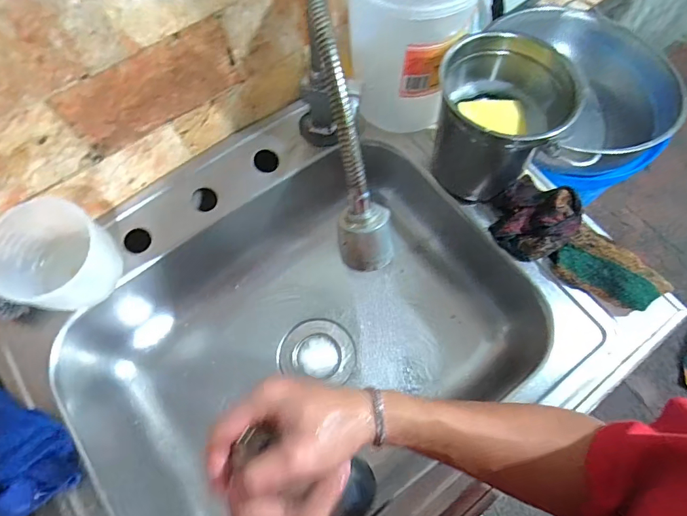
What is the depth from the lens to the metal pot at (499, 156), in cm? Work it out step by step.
Opposite edges: (485, 31), (485, 202)
Physical size across the view ≈ 21.1 cm
Size in the image = 202 - 31 = 171 px
Focal length ≈ 430 px
Distance = focal length × physical size / size in the image = 430 × 21.1 / 171 = 53.1 cm
